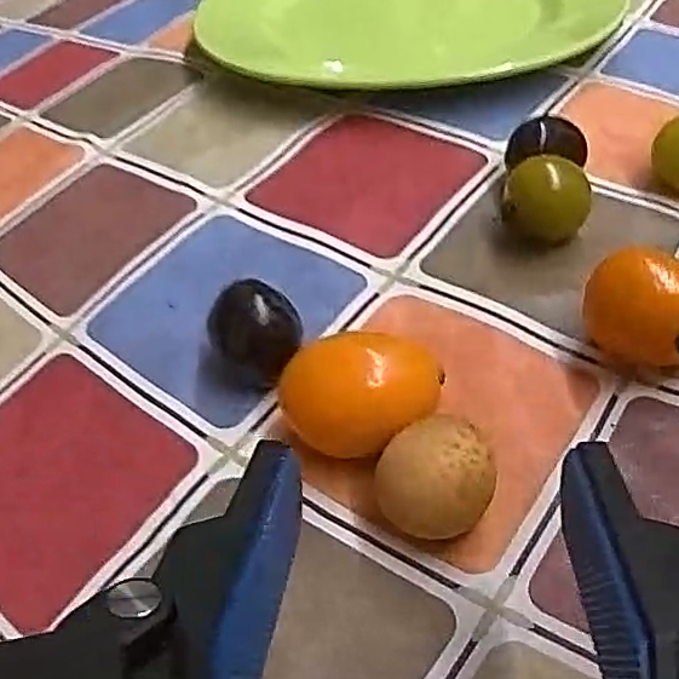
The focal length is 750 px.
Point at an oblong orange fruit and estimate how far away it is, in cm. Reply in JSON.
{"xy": [347, 390], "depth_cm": 16.5}
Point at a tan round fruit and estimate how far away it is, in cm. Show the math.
Pixel: (435, 483)
Endpoints: (403, 533), (469, 423)
Size in pixels = sqrt((469 - 403)^2 + (533 - 423)^2) = 128 px
Real size: about 2.8 cm
Depth = focal length * real size / size in pixels = 750 * 2.8 / 128 = 16.4 cm
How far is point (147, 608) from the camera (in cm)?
7.6
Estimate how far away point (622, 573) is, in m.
0.086
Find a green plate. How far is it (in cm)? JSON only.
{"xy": [387, 7], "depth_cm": 38.0}
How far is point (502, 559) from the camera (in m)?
0.157
